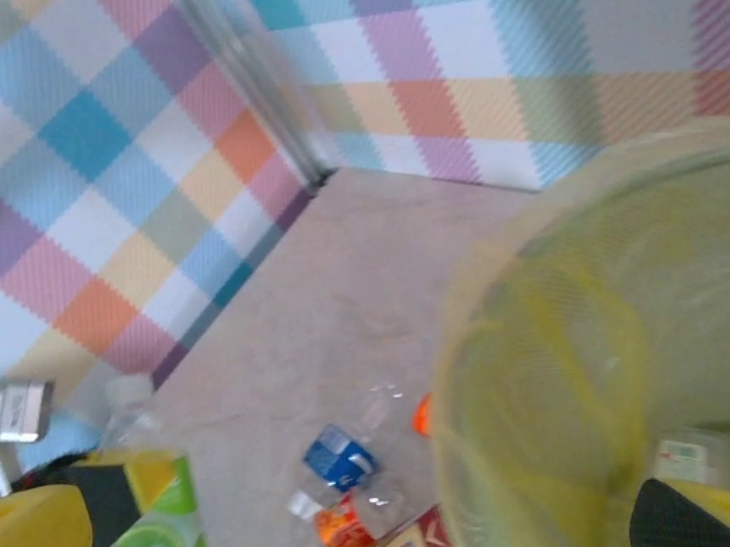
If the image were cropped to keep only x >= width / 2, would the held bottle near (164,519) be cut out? yes
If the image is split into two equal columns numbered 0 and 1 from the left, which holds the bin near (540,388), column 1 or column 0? column 1
